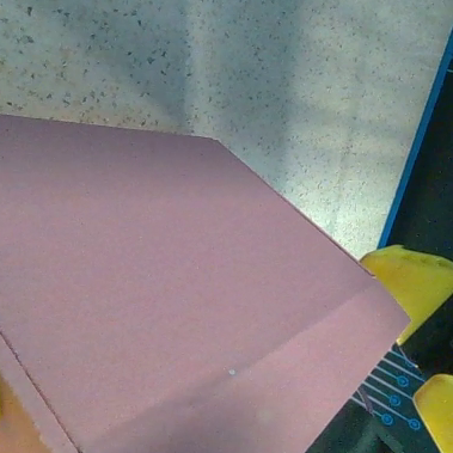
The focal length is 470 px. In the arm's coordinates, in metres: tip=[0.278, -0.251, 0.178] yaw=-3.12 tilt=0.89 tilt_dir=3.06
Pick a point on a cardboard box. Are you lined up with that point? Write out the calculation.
Cardboard box: pixel (177, 331)
Spot straight below the gripper: (91, 292)
Offset right in the image ≈ 0.014 m
Offset up in the image ≈ -0.013 m
Image right, in the arm's axes = (cos(yaw), sin(yaw)) = (cos(-3.12), sin(-3.12)) = (-1.000, -0.022)
Image up, in the arm's axes = (-sin(yaw), cos(yaw)) = (0.022, -1.000)
Move = offset right × image right + offset up × image up = 0.014 × (-1.000, -0.022) + (-0.013) × (0.022, -1.000) = (-0.014, 0.013) m
New position = tip + move = (0.278, -0.251) + (-0.014, 0.013) = (0.264, -0.238) m
Length of the move = √((-0.014)² + 0.013²) = 0.019 m
Lined up (within 0.02 m)? 0.019 < 0.02, so yes
